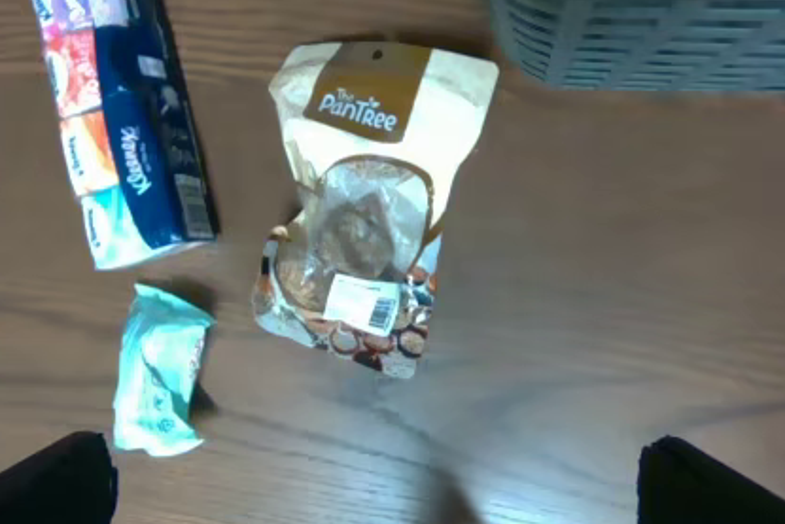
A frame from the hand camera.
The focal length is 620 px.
Prompt: Splitting the picture with one vertical line so the beige PanTree pouch and the small teal packet near (169, 324) land on different sides, which side gets the beige PanTree pouch: right or left?
Response: right

Prompt: If the robot kept only the right half of the image, would the small teal packet near (169, 324) still be visible?
Response: no

Prompt: A scan reads the image's pixels row by row starting from the top. Which does it reach first, the small teal packet near (169, 324) or the beige PanTree pouch?
Response: the beige PanTree pouch

